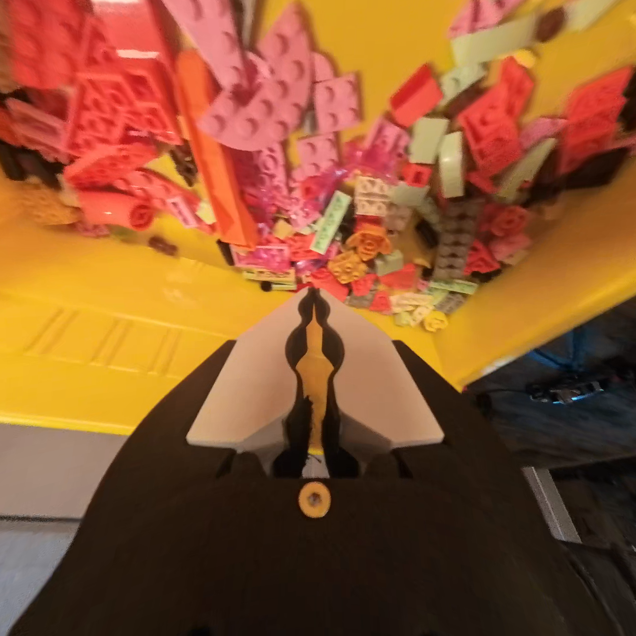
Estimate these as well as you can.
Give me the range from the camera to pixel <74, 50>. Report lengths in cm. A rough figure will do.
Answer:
9 cm or so.
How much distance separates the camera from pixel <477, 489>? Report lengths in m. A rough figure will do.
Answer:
About 0.06 m.
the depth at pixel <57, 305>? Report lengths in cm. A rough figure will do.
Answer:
It's roughly 13 cm from the lens.
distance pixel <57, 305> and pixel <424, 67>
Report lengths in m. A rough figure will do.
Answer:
About 0.19 m, straight-line.
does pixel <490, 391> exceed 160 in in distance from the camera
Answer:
nope
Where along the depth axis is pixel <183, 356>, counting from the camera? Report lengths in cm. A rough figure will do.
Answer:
I'd estimate 14 cm.
